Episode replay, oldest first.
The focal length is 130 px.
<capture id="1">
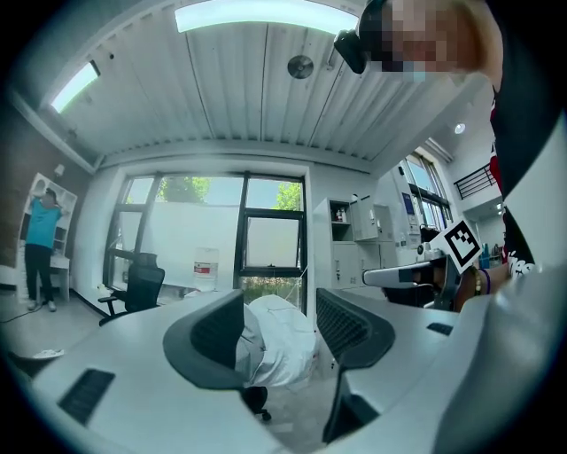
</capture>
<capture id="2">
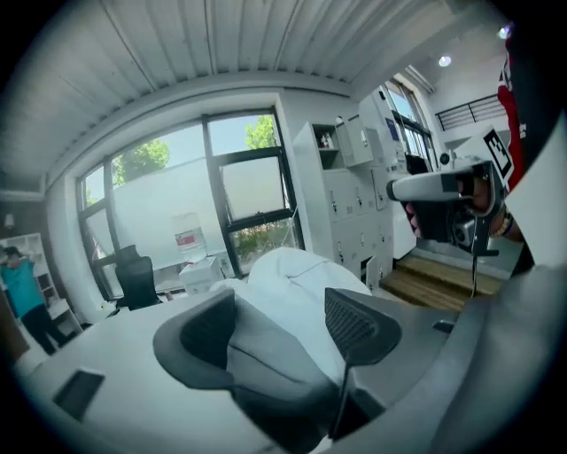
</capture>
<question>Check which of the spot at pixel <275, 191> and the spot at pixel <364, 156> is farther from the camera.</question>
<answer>spot at pixel <275, 191></answer>
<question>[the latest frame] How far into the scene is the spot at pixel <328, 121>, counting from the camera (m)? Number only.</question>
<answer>1.67</answer>
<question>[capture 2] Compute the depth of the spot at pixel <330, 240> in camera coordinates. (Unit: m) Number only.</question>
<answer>1.27</answer>
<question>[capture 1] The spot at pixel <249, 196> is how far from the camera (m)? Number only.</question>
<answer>2.26</answer>
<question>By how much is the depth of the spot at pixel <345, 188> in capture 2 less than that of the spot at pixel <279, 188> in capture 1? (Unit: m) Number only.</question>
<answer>1.16</answer>
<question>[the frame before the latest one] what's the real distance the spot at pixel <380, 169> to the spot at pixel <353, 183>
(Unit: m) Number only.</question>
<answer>0.65</answer>
